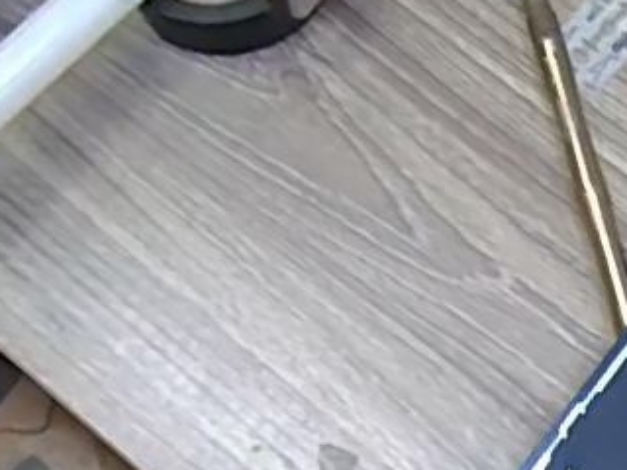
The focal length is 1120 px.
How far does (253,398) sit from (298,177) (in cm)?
6.3

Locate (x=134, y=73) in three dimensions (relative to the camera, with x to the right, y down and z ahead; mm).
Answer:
(-48, -45, 333)

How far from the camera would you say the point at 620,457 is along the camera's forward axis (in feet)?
0.857

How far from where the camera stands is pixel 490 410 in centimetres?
28.1

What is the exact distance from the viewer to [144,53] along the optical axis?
1.096 feet

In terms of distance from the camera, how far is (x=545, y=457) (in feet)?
0.865

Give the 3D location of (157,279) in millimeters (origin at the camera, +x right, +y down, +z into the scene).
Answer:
(-40, 12, 310)

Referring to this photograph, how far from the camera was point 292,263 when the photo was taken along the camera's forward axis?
0.304 metres

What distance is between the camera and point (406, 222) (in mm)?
304

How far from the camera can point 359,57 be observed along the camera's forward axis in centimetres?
32.7

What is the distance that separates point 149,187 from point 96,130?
0.081ft

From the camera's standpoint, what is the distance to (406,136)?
31.3 cm

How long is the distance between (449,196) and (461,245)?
0.015 metres

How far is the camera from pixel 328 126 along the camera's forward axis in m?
0.319

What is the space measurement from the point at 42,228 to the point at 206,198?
44mm

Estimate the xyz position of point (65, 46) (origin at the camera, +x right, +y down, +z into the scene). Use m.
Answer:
(-0.061, -0.048, 0.306)
